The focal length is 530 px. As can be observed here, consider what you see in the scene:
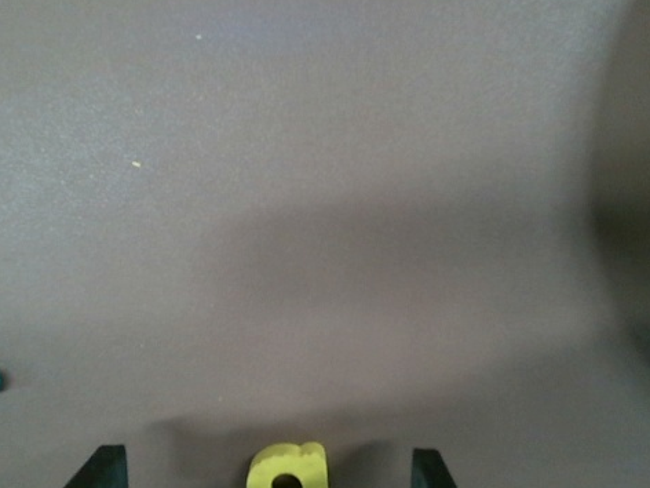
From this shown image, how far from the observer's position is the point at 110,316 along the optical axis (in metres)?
0.159

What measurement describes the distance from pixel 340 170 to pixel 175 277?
58mm

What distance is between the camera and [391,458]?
0.164 meters

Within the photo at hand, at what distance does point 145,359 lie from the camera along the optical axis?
160 mm

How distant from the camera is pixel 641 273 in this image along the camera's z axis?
158mm

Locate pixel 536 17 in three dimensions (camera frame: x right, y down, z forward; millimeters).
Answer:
(58, -62, 151)

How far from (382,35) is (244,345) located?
0.098m

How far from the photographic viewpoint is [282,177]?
0.509ft

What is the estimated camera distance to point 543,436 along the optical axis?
0.163 m

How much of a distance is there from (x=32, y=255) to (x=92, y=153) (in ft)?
0.119

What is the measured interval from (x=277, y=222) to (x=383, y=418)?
6.8 cm

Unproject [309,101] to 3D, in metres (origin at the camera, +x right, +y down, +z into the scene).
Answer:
(-0.005, -0.040, 0.153)

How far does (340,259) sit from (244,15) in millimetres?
74

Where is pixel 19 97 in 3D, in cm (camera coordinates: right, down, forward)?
(-8.8, -4.2, 15.2)

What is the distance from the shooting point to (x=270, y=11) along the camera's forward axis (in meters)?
0.151

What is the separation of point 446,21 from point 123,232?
0.361 feet

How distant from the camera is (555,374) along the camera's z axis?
6.34 inches

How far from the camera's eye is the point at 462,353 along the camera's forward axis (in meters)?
0.160
